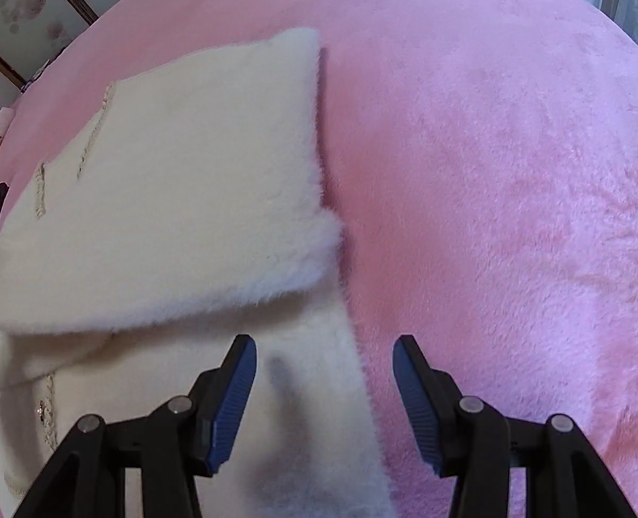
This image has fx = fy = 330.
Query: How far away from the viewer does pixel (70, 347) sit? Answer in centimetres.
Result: 18.1
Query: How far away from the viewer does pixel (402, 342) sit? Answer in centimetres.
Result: 10.7
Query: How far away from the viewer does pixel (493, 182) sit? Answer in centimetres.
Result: 14.5
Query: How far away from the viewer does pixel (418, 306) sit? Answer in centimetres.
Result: 14.2
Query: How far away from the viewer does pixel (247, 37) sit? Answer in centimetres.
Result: 26.4
